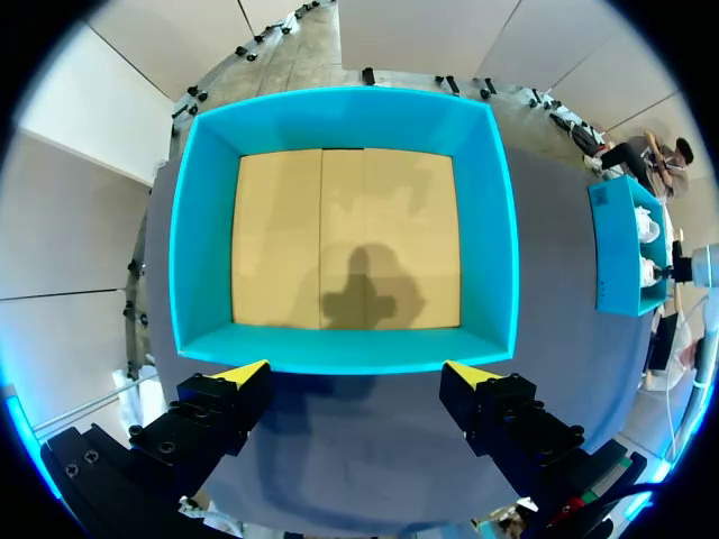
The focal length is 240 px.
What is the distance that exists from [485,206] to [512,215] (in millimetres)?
55

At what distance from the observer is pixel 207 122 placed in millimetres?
217

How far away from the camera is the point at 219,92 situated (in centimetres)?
108.6

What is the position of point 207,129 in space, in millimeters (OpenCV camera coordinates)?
(-201, -194, 225)

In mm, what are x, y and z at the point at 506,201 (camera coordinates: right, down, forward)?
(157, -78, 208)

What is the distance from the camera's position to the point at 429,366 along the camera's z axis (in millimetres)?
204

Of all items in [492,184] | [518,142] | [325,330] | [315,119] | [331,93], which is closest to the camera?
[331,93]

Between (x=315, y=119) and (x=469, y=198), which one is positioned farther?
(x=469, y=198)

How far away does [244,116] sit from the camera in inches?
8.90

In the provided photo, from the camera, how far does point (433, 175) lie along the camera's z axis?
33.8cm

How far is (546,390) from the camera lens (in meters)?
0.347

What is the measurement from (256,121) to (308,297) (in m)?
0.259

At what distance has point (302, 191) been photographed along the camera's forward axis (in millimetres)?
336

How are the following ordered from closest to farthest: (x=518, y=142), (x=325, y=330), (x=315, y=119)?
(x=315, y=119) < (x=325, y=330) < (x=518, y=142)

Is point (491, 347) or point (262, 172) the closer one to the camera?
point (491, 347)

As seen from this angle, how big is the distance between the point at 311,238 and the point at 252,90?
1517 mm

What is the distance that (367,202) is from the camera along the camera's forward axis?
0.338 m

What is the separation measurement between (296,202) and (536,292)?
442mm

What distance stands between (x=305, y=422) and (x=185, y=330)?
253 millimetres

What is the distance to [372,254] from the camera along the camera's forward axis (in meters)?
0.340

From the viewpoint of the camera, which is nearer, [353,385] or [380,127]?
[380,127]

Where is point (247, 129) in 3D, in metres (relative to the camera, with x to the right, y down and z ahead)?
(-0.152, -0.201, 0.258)

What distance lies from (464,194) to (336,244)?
0.204m
